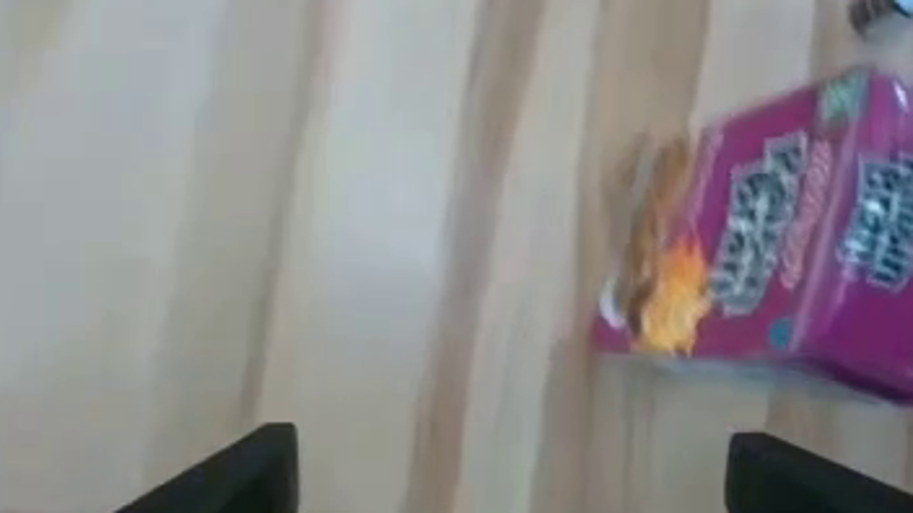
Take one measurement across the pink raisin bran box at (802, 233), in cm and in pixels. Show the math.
Real size ≈ 7.1 cm
Edges: (772, 366), (838, 75)
Apparent size = √((838 - 772)² + (366 - 75)²) = 298 px
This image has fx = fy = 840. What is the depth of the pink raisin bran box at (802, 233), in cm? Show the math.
Depth = focal length · real size / apparent size = 840 · 7.1 / 298 = 20.0 cm
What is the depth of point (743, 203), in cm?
21.8
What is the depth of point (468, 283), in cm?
27.6
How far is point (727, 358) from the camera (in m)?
0.206
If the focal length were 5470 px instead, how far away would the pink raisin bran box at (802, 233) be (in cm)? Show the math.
Depth = focal length · real size / apparent size = 5470 · 7.1 / 298 = 130.3 cm
